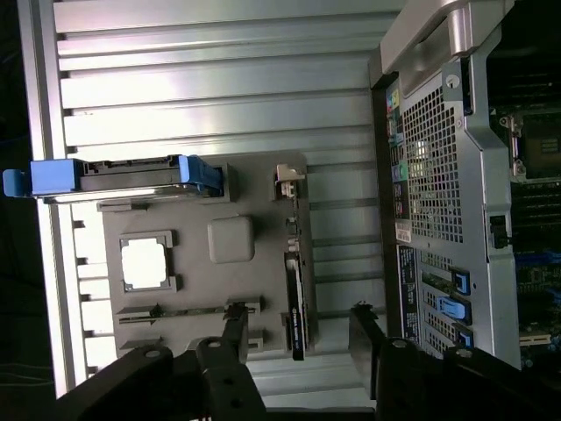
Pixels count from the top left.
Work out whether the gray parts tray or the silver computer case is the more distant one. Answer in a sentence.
In terms of distance to the camera, between the gray parts tray and the silver computer case the larger belongs to the gray parts tray.
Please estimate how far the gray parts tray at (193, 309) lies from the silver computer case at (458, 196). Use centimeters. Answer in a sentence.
As the crow flies, the gray parts tray at (193, 309) to the silver computer case at (458, 196) is 27.2 centimeters.
